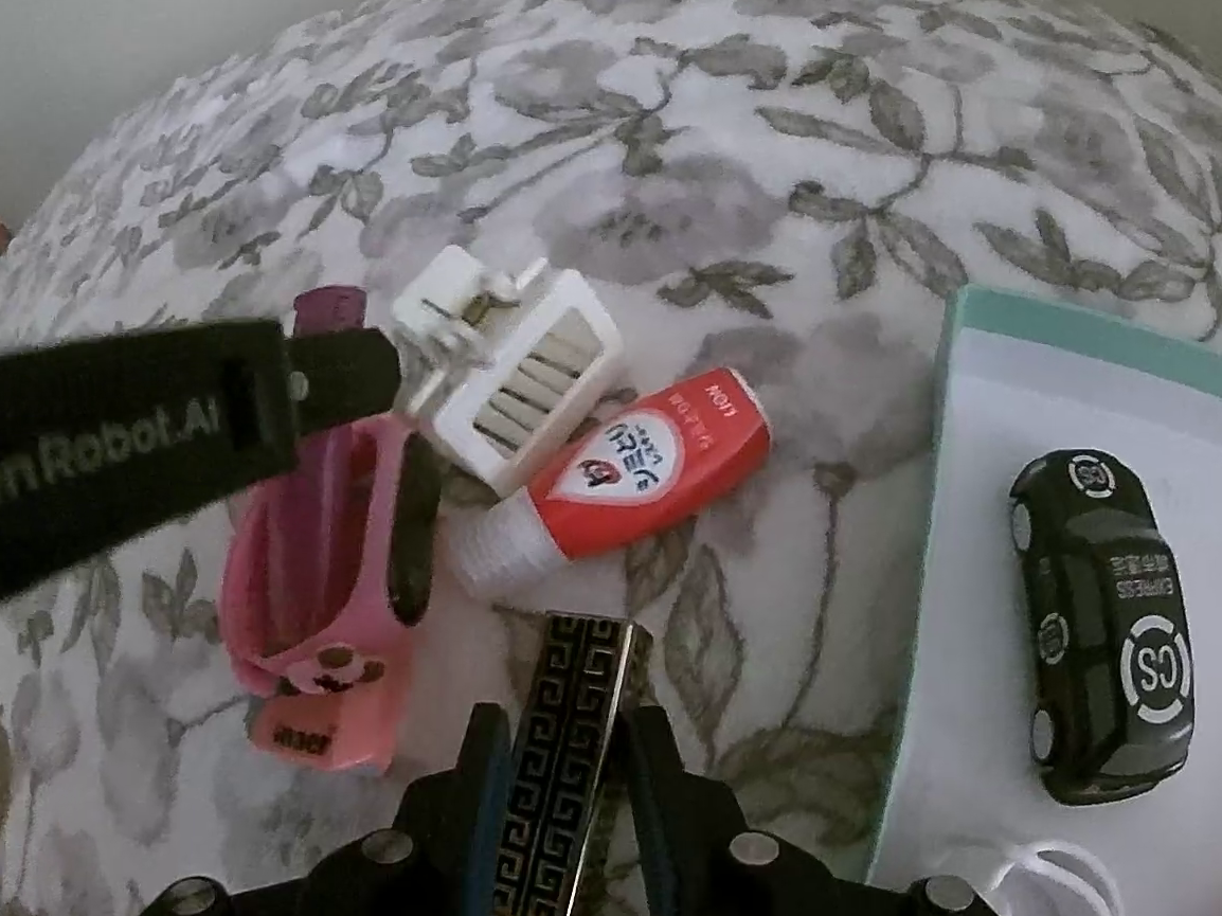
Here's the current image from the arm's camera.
(1) In the wrist camera image, does the black toy car need to be moved right or left to be at the red tube?
Solution: left
(2) Is the red tube less than 2.4 inches in width?
Solution: yes
(3) In camera depth, does carrying the black toy car to the red tube take it farther from the lens or closer to the lens?
Solution: farther
(4) To head to the red tube, should the black toy car move down or up in the image?
Solution: up
